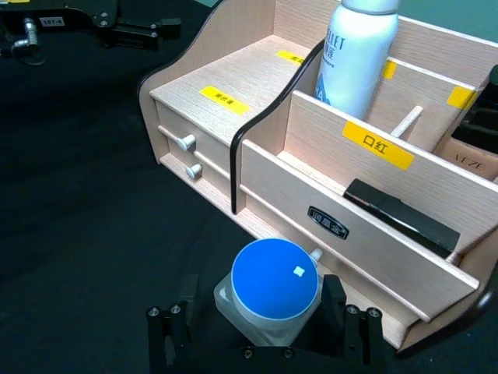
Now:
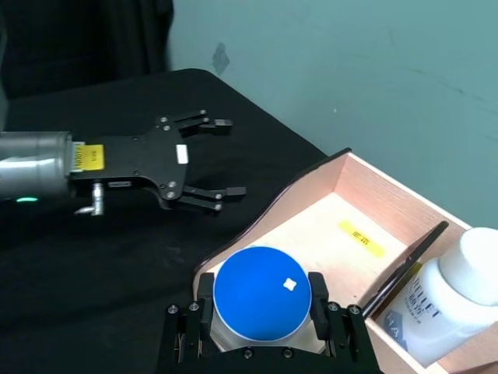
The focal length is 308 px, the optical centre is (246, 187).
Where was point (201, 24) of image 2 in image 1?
out of view
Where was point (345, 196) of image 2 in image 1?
[283, 34]
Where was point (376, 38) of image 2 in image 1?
out of view
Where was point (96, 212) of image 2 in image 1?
[31, 41]
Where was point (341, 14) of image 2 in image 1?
out of view
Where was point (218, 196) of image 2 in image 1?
[153, 26]
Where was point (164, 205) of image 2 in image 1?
[102, 40]
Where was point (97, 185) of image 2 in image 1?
[28, 19]
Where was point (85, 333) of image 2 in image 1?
[52, 183]
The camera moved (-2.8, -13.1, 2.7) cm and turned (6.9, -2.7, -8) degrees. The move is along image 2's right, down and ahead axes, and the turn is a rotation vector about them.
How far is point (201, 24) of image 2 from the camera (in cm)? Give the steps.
In image 1: out of view, so can't triangulate
Estimated depth ≈ 72.5 cm
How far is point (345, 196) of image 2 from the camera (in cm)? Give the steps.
In image 1: (283, 34)
Lens distortion: small
Without the rotation = (283, 34) rotated by (-6.9, 2.7, 8) degrees = (313, 84)
Disparity in y = 84 − 196 = -112 px
Pixels from centre = 84 − 187 = -103 px
Depth = (focal length × move down − pixels from centre × move ahead) / disparity = (308 × (-13.1) − (-103) × 2.7) / (-112) = (-4034.8 − (-278.1)) / (-112) = -3756.7 / (-112) = 33.5 cm
